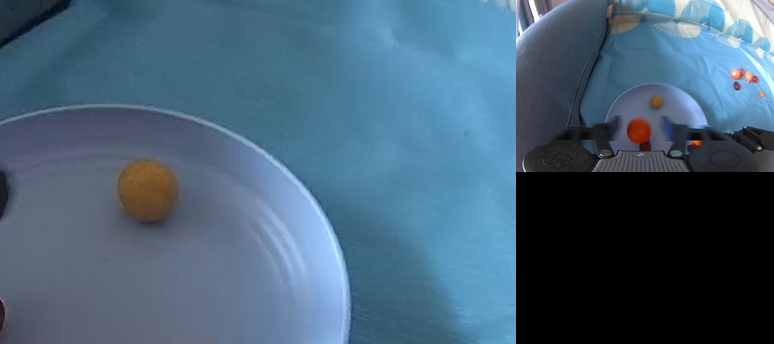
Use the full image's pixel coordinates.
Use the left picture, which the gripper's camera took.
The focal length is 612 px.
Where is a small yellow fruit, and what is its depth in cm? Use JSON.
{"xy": [147, 189], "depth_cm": 25.1}
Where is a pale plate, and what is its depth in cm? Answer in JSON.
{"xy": [205, 249], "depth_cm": 24.7}
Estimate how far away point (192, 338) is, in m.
0.220
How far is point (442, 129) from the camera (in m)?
0.306
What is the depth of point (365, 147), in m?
0.298
